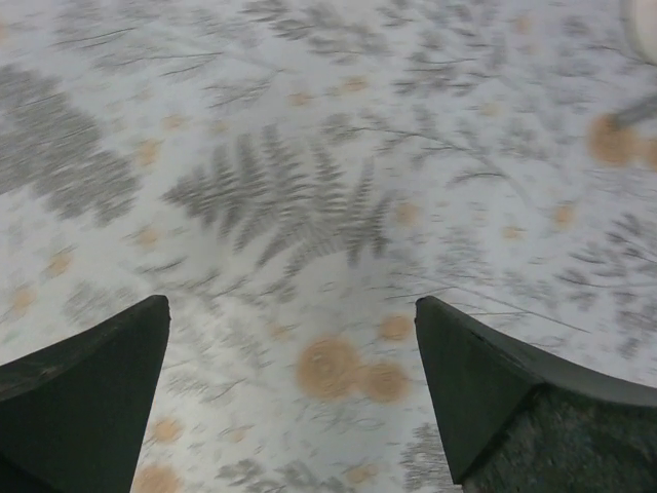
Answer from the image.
I'm wondering how far the spot at (61, 402) is from the spot at (639, 225). I need it in inches. Roughly is fine. Around 15 inches, point to point.
Which one is closer up, the spot at (138, 386) or the spot at (61, 402)? The spot at (61, 402) is closer to the camera.
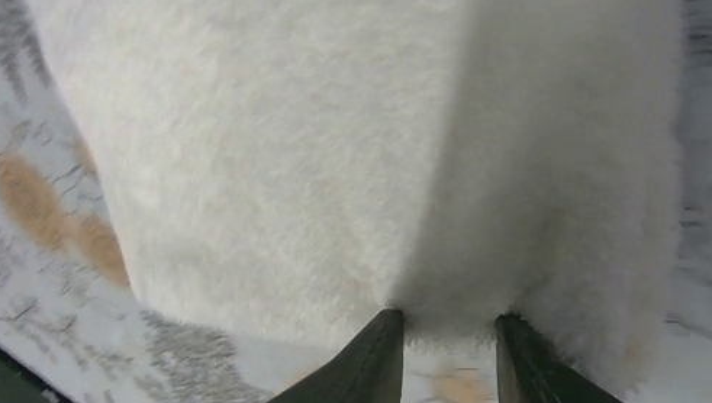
I'm wondering how far the spot at (13, 187) is from the spot at (195, 183). I need it in inches. Roughly is fine. Around 4 inches, point to point.
Which one is closer up, the spot at (195, 183) or the spot at (129, 347)? The spot at (195, 183) is closer to the camera.
